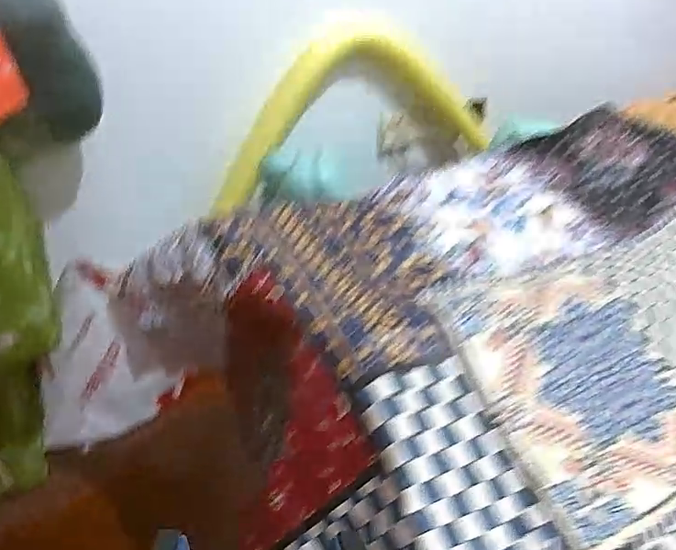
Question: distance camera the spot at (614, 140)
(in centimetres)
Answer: Depth: 65.8 cm.

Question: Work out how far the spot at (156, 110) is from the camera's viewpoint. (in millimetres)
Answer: The camera is 1025 mm from the spot at (156, 110).

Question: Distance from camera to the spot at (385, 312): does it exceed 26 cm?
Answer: yes

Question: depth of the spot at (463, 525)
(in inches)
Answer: It's roughly 12.1 in from the lens.

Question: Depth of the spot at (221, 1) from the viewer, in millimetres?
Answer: Its depth is about 973 mm.

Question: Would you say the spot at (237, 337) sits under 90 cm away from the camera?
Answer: yes

